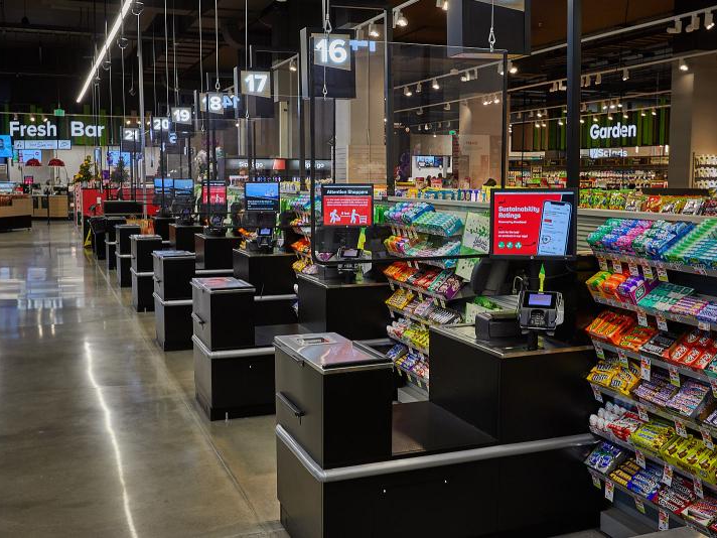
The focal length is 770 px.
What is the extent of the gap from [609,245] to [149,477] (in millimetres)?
3035

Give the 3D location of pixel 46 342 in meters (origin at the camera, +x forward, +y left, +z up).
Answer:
(8.65, 3.52, -0.82)

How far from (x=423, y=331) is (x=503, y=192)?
183 cm

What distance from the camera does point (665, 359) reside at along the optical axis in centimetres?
330

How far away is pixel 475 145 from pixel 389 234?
204 inches

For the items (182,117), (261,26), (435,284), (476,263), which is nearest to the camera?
(476,263)

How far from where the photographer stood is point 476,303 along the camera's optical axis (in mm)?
4880

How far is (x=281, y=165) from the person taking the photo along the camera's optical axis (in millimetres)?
11419

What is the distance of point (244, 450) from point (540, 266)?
95.0 inches

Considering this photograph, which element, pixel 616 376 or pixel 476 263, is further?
pixel 476 263

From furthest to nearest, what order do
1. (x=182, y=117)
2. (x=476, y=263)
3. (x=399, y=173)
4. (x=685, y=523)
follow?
(x=182, y=117) → (x=399, y=173) → (x=476, y=263) → (x=685, y=523)

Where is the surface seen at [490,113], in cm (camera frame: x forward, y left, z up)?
(709, -123, 144)

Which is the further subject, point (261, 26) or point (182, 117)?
point (261, 26)

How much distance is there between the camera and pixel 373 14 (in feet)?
41.7

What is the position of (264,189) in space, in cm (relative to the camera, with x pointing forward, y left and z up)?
(851, 105, 88)

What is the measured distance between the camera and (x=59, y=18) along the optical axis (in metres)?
22.2

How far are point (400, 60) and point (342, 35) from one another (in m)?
1.16

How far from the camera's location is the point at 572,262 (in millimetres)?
3750

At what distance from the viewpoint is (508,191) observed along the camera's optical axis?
3710 millimetres

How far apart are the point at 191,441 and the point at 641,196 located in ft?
15.3

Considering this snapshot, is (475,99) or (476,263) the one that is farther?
(475,99)

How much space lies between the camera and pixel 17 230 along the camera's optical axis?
82.6 feet

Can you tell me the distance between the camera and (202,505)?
4269 mm
